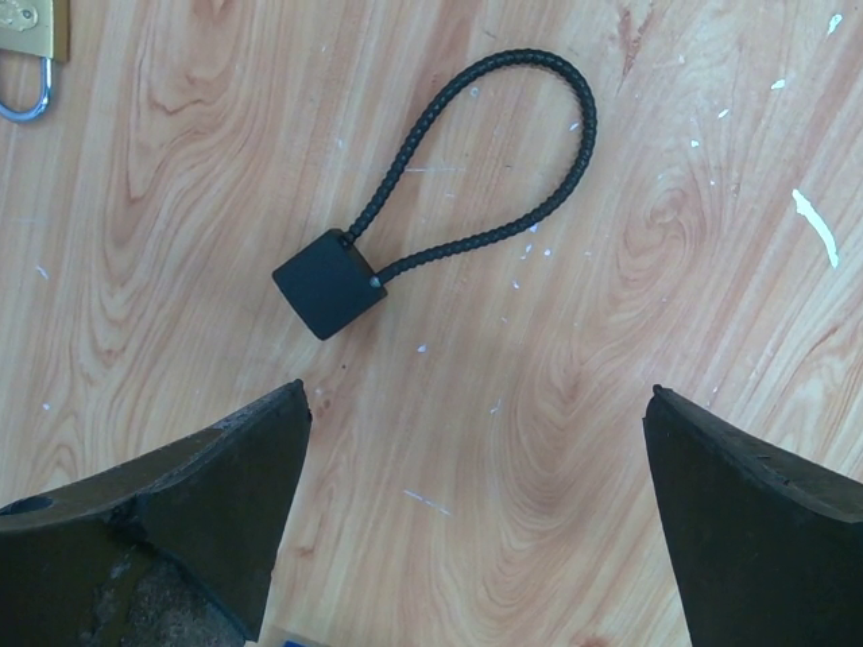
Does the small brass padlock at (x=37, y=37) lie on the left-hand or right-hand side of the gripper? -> Left
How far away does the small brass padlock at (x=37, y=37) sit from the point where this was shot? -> 0.225 m
